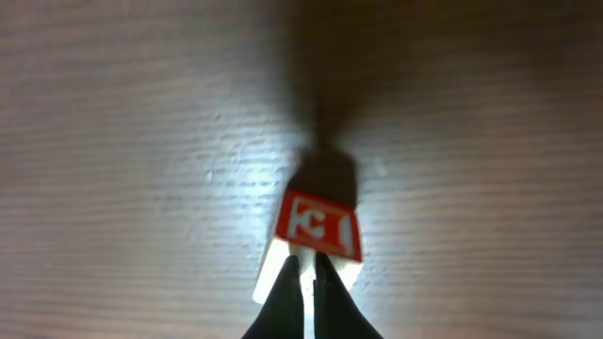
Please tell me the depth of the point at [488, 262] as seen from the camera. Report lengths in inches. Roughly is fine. 5 inches
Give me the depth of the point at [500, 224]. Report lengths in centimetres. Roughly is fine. 12 centimetres
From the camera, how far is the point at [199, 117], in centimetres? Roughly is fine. 11 centimetres
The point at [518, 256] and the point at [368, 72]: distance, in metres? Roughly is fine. 0.10 metres
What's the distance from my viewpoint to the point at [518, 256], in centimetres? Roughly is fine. 13 centimetres
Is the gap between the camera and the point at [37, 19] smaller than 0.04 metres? nope
